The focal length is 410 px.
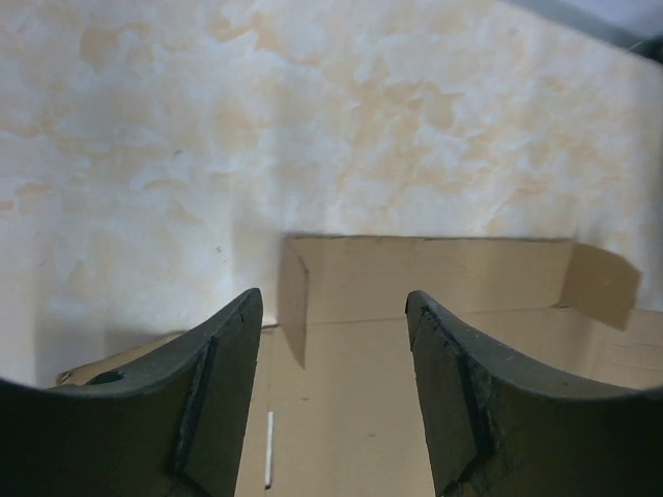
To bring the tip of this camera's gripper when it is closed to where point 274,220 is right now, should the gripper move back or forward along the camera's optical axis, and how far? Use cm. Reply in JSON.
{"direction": "forward", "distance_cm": 9.8}

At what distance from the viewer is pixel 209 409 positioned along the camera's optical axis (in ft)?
0.295

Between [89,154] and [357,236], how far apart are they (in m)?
0.160

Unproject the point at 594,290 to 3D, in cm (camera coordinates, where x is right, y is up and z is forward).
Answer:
(21.3, -3.4, 33.1)

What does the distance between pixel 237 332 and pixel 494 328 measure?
0.893 feet

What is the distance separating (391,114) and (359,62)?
3.7cm

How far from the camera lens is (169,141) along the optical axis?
0.217 m

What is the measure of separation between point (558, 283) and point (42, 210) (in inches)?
14.79

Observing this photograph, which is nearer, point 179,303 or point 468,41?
point 179,303

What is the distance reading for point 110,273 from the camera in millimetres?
220

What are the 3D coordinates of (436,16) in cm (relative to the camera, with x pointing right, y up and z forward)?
(6.4, 15.0, 25.8)

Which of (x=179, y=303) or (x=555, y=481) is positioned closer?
(x=555, y=481)

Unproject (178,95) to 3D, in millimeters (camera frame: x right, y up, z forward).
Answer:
(-84, 82, 214)

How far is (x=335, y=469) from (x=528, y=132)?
0.963ft

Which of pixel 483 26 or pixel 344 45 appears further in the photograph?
pixel 483 26

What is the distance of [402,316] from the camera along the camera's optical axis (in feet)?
0.970

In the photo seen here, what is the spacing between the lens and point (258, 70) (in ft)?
0.743

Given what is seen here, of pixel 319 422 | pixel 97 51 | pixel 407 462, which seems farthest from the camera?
pixel 407 462

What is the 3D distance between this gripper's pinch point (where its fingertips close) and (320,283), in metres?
0.118

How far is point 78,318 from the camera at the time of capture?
8.59 inches

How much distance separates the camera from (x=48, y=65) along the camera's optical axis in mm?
191

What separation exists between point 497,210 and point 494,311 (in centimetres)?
8.2

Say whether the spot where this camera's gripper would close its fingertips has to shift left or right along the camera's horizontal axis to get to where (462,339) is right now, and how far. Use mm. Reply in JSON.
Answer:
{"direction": "right", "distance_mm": 30}

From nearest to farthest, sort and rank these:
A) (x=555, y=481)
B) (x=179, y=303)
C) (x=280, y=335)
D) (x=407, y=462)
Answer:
(x=555, y=481), (x=179, y=303), (x=280, y=335), (x=407, y=462)

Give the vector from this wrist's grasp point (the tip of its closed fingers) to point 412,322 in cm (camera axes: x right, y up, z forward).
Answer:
(2.6, -0.6, -0.8)

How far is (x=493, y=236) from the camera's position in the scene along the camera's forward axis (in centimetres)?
31.2

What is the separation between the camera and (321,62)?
9.38 inches
